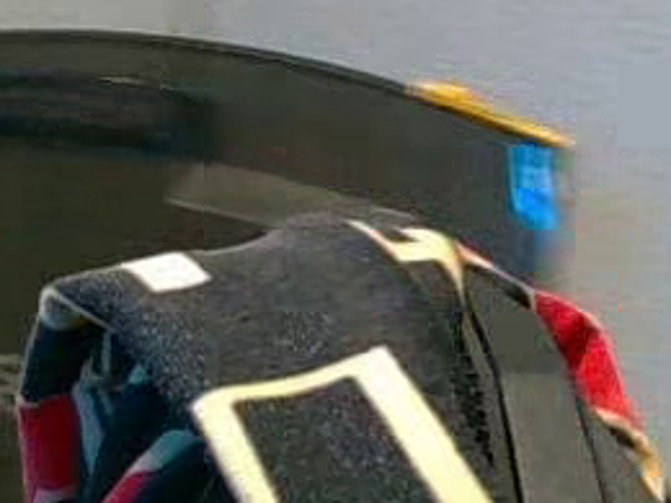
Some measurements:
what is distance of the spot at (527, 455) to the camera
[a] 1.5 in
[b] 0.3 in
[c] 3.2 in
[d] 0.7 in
c
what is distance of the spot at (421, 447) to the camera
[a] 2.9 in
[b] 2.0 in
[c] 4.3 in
a
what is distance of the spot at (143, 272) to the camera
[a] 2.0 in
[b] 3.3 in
b
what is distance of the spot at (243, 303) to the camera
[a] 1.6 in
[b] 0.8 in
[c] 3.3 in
c
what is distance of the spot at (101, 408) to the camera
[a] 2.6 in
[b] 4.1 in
b
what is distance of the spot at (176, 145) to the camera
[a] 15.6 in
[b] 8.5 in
a
